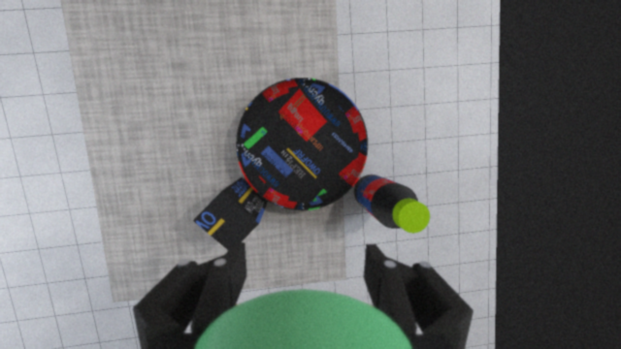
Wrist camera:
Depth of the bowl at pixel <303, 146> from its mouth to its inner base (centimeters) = 3.7 centimeters
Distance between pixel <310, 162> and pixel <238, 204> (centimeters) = 12.4 centimeters
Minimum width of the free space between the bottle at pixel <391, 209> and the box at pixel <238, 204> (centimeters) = 11.9 centimeters
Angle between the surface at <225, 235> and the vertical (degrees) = 90 degrees
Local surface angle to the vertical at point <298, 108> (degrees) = 63 degrees
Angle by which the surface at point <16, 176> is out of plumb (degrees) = 90 degrees
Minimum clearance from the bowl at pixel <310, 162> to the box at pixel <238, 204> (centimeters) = 0.8 centimeters
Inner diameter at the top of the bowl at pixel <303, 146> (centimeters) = 15.3 centimeters
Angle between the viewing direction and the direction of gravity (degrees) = 9 degrees
